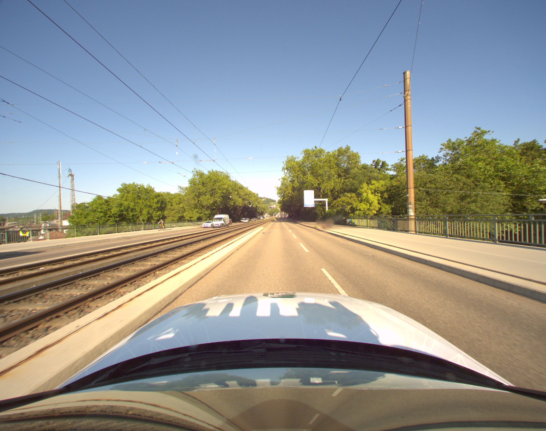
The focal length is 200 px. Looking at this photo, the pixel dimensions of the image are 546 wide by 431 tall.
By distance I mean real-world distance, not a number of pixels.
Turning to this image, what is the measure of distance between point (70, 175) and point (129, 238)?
91.8 ft

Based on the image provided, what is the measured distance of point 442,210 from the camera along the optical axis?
20482 millimetres

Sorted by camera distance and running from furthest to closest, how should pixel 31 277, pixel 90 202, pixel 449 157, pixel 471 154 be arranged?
pixel 90 202
pixel 449 157
pixel 471 154
pixel 31 277

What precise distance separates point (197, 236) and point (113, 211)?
21708 mm

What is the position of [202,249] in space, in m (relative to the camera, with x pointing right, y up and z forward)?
(-3.36, -1.56, 9.19)

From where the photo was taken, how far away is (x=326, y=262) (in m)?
6.78

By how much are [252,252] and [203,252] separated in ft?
7.03

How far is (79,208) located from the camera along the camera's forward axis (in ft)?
99.0

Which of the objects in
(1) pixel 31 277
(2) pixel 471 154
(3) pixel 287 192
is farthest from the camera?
(3) pixel 287 192

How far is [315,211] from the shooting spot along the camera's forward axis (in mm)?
48494

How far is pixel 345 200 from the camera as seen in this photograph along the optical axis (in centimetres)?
3010

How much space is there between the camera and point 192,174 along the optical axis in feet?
200

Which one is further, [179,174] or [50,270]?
[179,174]

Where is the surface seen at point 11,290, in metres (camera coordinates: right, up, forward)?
(-5.51, -1.55, 4.25)

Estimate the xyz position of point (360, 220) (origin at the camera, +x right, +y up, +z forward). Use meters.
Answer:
(9.98, -0.71, 24.23)

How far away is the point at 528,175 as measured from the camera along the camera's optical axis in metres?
21.8

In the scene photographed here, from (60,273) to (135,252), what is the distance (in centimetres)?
409

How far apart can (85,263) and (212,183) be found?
1962 inches

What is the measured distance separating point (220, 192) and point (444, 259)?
180ft

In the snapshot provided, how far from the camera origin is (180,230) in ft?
110

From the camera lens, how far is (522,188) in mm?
21927

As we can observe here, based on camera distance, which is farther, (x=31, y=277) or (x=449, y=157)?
(x=449, y=157)

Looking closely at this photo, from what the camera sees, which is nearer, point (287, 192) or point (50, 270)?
point (50, 270)
